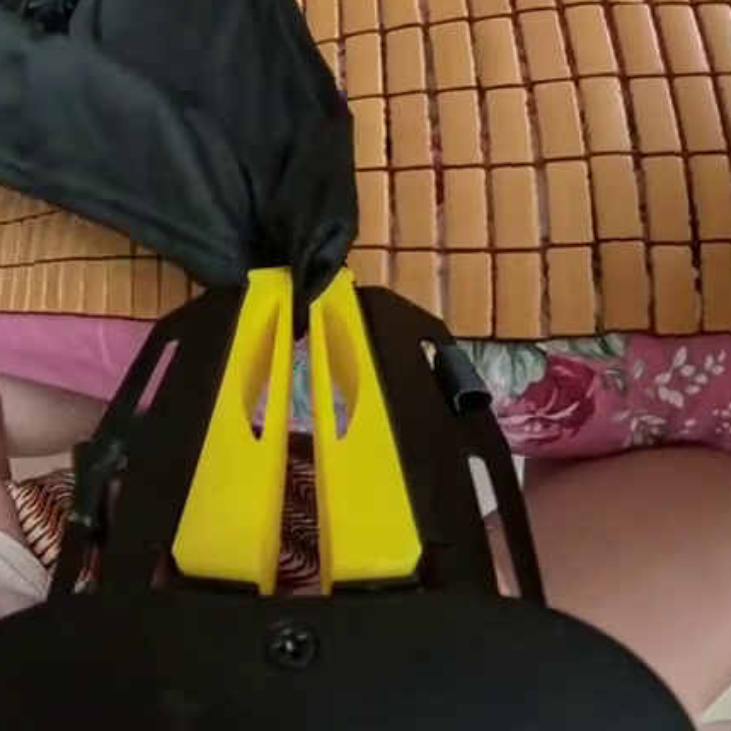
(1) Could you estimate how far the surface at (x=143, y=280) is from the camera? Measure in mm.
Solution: 250
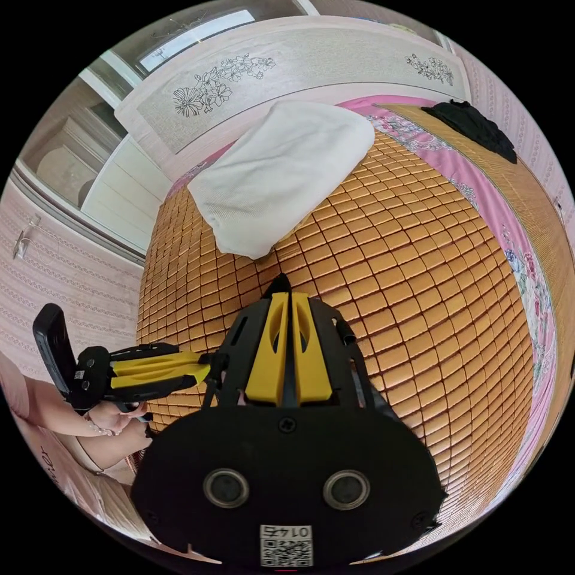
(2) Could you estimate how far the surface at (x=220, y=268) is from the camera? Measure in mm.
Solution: 270
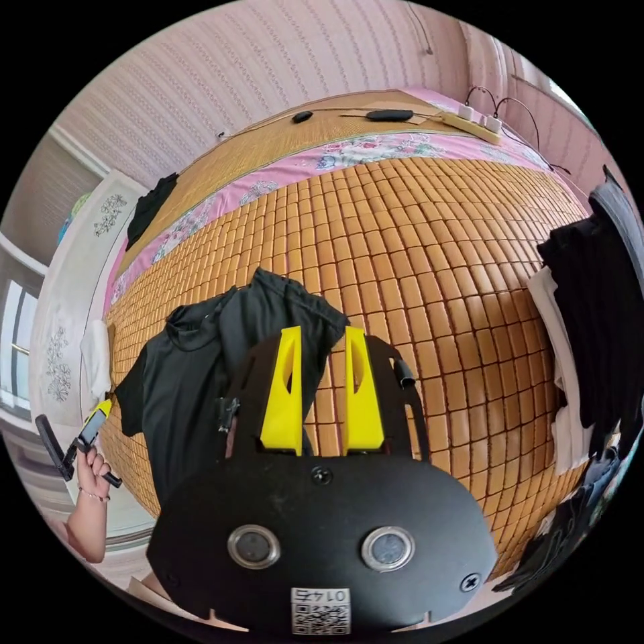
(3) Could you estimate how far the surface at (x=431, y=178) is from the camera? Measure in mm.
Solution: 209
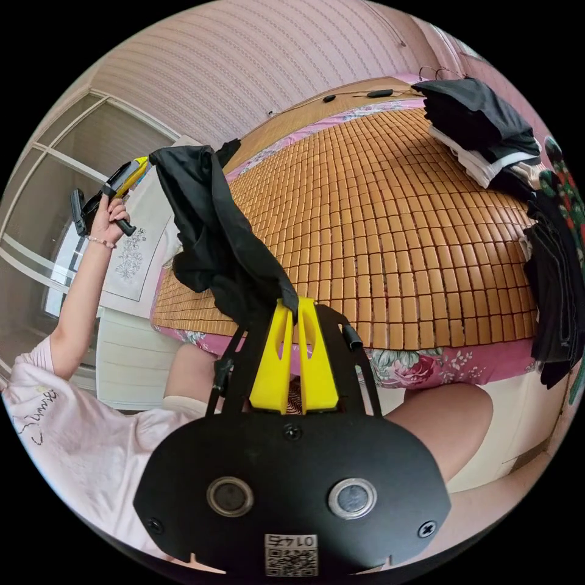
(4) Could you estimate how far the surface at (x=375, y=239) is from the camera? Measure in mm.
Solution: 253
